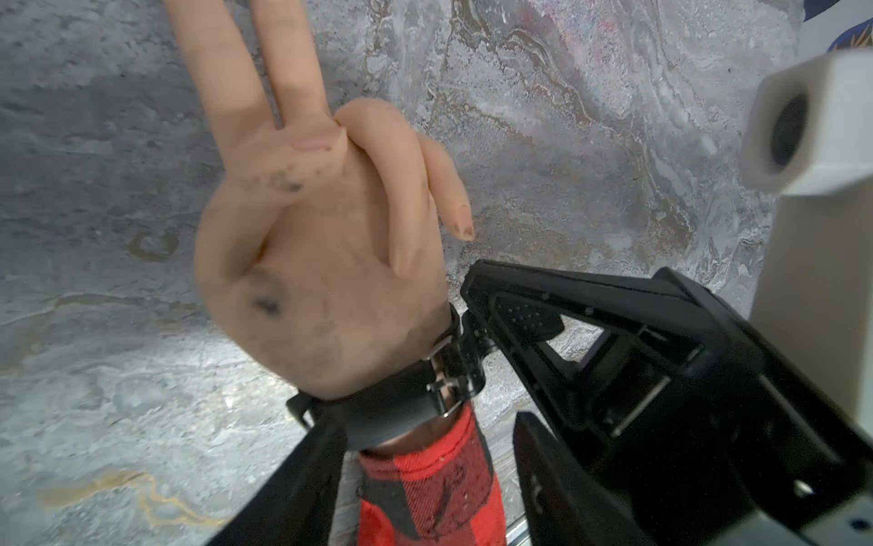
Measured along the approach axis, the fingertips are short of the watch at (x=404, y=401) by 1.6 cm.
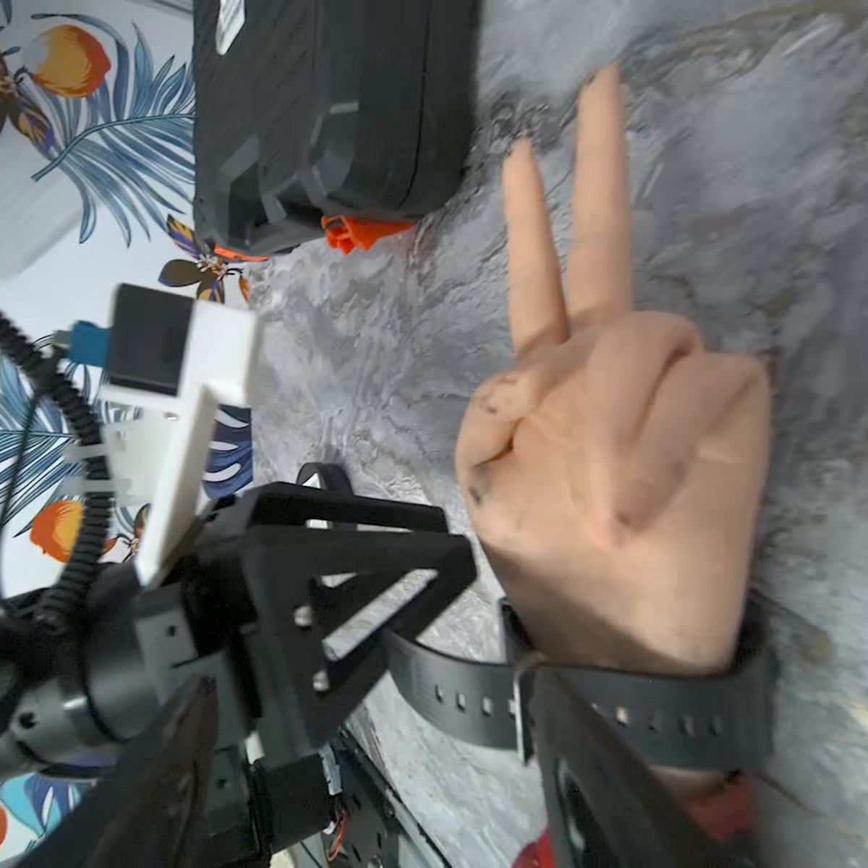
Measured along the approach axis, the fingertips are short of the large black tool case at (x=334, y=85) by 20.2 cm.
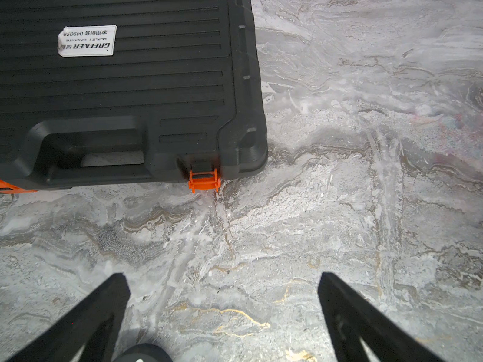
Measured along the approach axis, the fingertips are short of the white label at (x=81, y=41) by 21.0 cm.
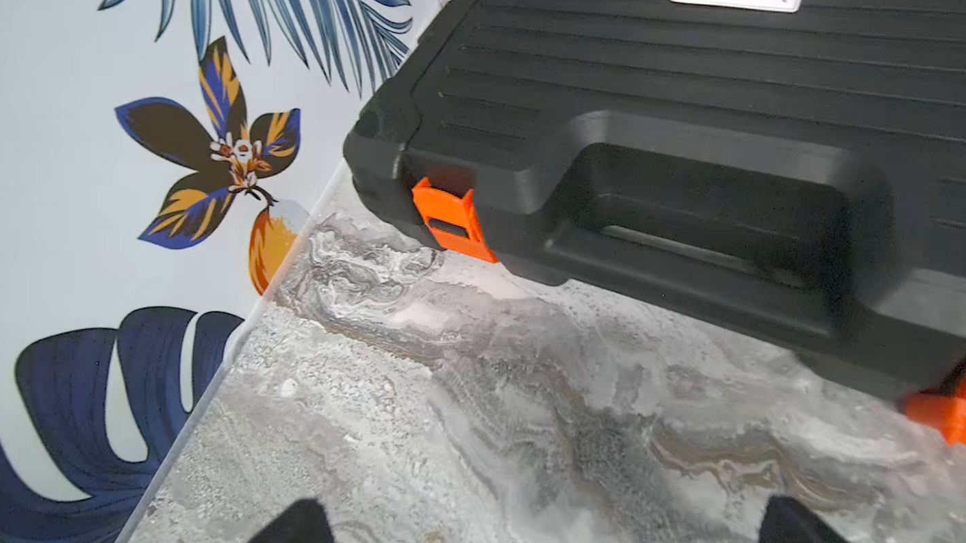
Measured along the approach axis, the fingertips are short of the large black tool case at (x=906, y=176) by 8.7 cm.
